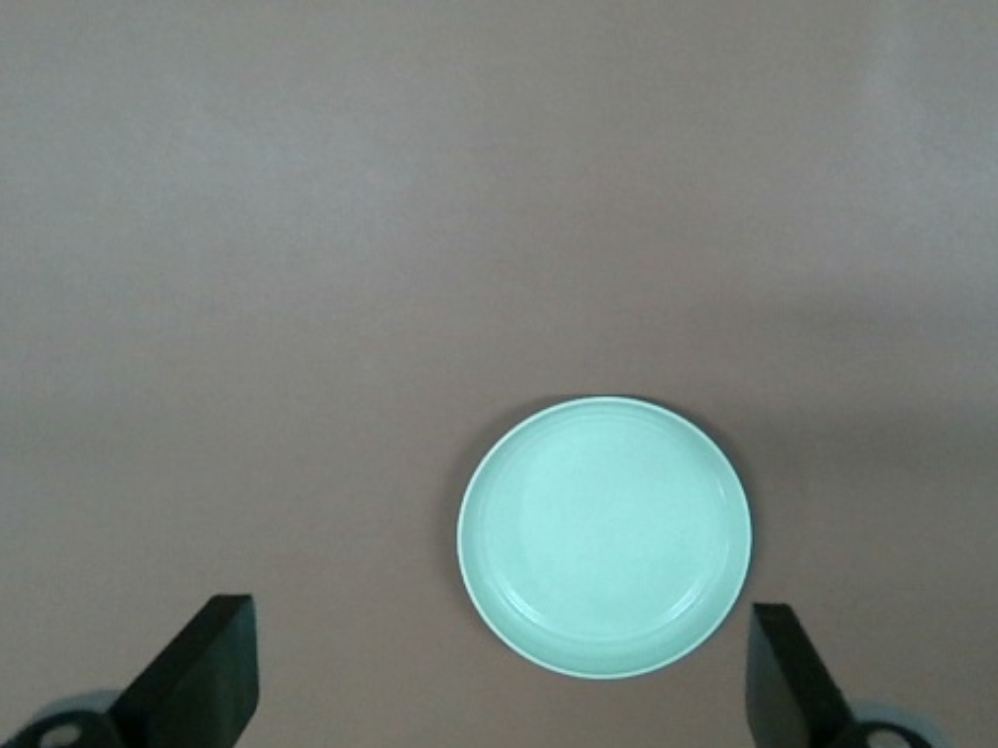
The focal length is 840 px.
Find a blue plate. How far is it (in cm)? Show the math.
Location: (604, 522)
Endpoints: (503, 639), (706, 436)
Size in the image = √((706 − 503)² + (639 − 436)²) = 287 px
Actual size ≈ 19.9 cm
Depth = focal length × actual size ÷ size in the image = 840 × 19.9 ÷ 287 = 58.2 cm
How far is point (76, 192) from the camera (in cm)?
56.5
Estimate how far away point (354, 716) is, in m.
0.607
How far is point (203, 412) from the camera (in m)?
0.582
